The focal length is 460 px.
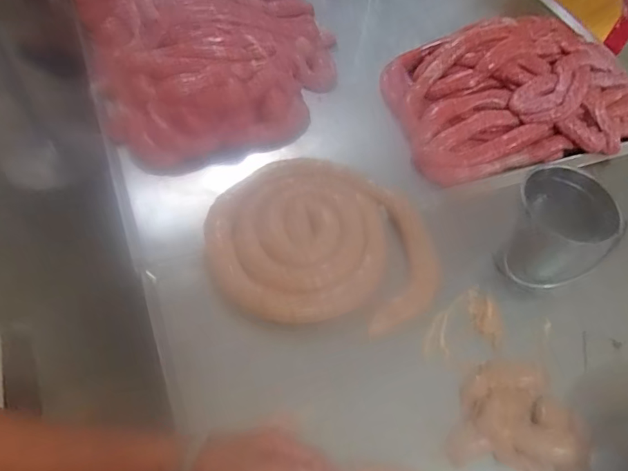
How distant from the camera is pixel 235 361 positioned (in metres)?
0.585

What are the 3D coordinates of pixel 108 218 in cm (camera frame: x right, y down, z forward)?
(-73.1, -5.3, 171.0)

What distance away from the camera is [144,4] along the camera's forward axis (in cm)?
90.8

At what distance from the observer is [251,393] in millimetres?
571

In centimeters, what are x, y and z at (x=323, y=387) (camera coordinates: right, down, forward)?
(1.2, 19.5, 57.3)

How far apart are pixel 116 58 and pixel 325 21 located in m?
0.569

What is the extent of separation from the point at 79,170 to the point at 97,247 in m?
0.302

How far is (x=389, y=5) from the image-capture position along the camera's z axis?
1.236 metres

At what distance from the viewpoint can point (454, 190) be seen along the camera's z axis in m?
0.759

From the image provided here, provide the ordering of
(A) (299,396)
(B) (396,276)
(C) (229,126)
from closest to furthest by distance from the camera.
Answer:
(A) (299,396), (B) (396,276), (C) (229,126)

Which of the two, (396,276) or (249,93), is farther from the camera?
(249,93)

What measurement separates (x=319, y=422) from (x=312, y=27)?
0.785 metres

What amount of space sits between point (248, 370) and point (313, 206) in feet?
0.819

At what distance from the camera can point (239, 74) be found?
2.648 feet

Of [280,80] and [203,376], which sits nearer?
[203,376]

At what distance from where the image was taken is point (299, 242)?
64.2cm

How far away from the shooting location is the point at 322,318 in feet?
1.979

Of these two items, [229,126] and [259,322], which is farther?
[229,126]

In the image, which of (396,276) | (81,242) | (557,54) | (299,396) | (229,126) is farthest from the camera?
(81,242)

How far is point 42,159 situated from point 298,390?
158.5cm

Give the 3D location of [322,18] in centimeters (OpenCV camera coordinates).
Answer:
(2.5, -54.0, 122.1)

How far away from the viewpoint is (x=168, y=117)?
0.782 meters

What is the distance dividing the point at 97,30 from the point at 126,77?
0.187 m
